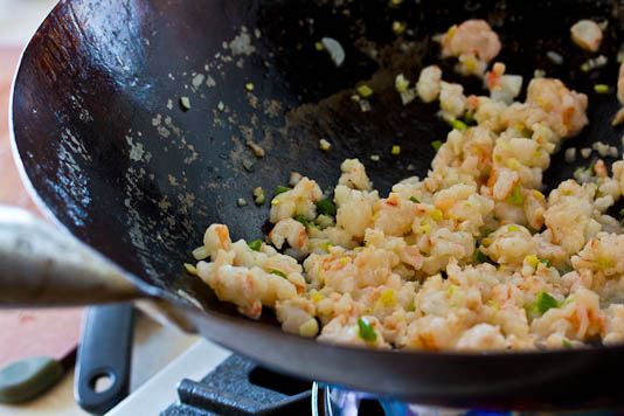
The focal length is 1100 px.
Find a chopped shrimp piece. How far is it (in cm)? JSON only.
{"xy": [471, 40], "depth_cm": 53.6}
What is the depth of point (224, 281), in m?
0.427
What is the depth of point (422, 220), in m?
0.467
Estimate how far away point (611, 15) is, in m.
0.532
